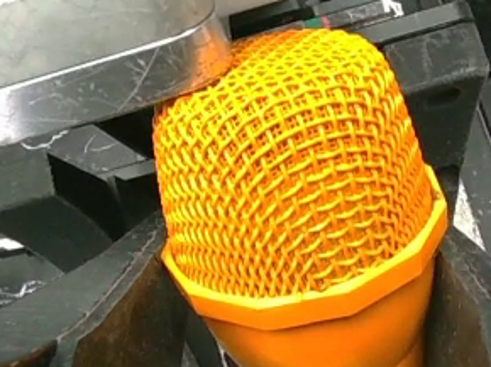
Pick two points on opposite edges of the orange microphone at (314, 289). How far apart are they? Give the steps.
True size ≈ 4.1 cm
Edges: (190, 300), (431, 280)
Size in pixels = sqrt((431 - 190)^2 + (300 - 280)^2) = 242 px
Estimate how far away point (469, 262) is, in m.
0.107
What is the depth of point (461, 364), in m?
0.101
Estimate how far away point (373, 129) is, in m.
0.104
